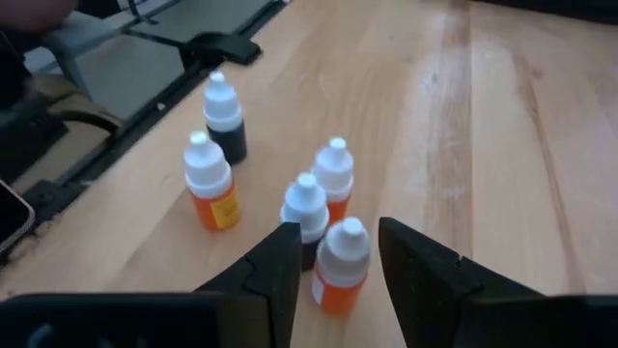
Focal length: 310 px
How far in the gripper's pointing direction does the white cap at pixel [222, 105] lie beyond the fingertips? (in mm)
50
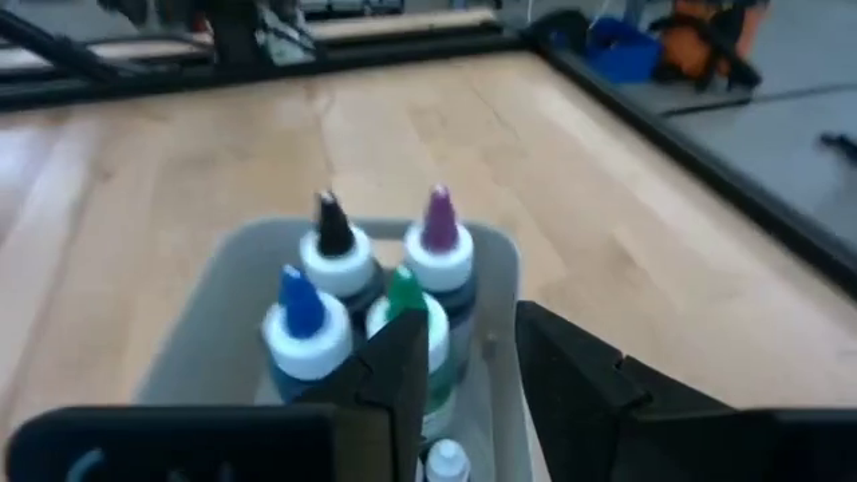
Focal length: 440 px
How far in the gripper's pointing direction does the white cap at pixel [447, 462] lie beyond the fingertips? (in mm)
41
